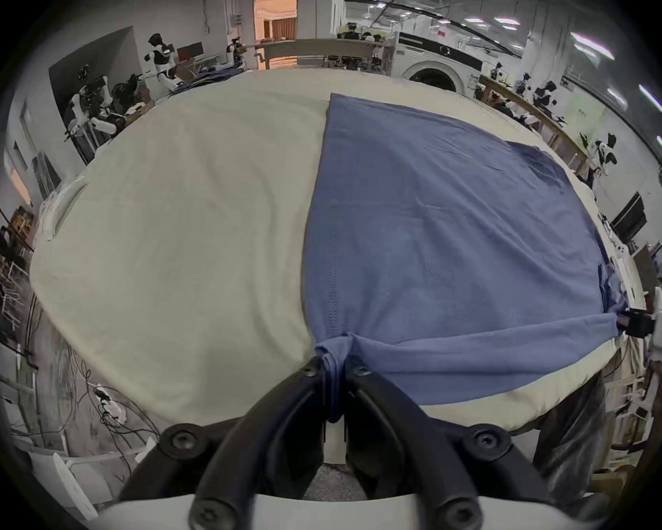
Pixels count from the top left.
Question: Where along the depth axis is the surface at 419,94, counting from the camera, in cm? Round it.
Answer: 41

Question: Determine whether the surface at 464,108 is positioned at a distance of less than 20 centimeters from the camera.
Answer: nope

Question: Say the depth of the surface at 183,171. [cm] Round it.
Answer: 20

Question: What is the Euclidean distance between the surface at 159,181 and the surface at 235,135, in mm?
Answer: 119

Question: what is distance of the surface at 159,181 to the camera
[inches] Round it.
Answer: 8

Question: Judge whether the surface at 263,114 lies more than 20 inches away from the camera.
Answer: nope

